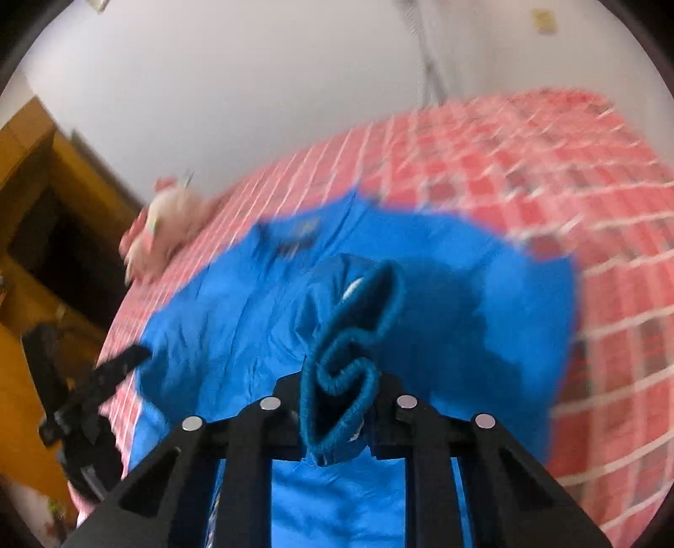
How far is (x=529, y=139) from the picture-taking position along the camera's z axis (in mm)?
235

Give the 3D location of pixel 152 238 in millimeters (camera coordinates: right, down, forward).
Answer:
(-460, -121, 514)

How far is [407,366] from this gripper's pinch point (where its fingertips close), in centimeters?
5.3

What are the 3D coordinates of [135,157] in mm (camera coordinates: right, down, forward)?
(-1225, -788, 1060)

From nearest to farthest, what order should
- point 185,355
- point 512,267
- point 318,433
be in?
point 318,433
point 512,267
point 185,355

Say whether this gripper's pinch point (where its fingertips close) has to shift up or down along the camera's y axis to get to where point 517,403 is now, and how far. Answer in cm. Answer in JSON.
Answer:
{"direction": "down", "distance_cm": 2.6}

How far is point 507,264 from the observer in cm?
16.1

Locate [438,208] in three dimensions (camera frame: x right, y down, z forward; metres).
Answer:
(0.105, -0.082, 0.246)

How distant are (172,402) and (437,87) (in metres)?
0.865

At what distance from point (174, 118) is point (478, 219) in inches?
52.40

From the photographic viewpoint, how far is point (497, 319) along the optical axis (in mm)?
143

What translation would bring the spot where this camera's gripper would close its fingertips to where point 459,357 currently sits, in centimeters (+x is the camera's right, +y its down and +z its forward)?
(7.4, 0.7, 1.4)

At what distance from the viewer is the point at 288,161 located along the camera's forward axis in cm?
55.6

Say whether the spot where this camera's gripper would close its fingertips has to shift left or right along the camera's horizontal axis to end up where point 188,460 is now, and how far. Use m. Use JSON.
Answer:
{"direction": "left", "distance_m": 0.040}

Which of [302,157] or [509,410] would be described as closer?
[509,410]

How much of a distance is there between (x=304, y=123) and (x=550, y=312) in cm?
99.9

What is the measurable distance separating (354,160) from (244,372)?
1.174 feet

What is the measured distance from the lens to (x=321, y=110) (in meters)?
0.781

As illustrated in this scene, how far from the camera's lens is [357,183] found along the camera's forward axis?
0.345m

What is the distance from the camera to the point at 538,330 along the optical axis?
4.62 inches

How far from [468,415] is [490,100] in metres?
0.531

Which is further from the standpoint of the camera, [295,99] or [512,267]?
[295,99]

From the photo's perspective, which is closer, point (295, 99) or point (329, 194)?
point (329, 194)

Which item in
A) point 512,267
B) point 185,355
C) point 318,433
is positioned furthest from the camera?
point 185,355

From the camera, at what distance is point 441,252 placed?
0.647ft

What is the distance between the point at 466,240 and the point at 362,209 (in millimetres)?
119

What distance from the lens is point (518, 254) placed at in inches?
6.30
